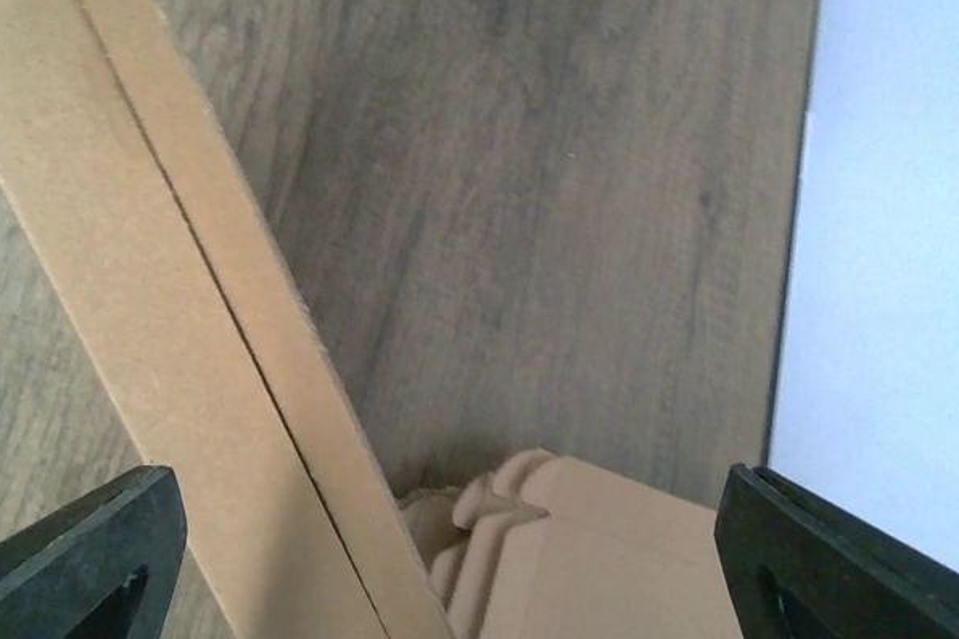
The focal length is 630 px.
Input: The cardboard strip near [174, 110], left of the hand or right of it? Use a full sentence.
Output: The lateral correction needed for the cardboard strip near [174, 110] is to the left.
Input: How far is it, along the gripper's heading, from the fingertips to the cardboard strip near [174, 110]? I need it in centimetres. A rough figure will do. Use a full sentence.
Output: The cardboard strip near [174, 110] lies ahead of the gripper tips, along the gripper axis, by 6 cm.
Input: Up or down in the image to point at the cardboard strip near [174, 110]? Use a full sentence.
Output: In the wrist camera image, pointing straight at the cardboard strip near [174, 110] requires the gripper to move up.
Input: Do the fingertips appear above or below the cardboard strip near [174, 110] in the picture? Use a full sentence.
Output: The fingertips appear below the cardboard strip near [174, 110] in the picture.
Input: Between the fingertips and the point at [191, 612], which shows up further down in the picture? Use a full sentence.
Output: In the picture, the point at [191, 612] appears further down.
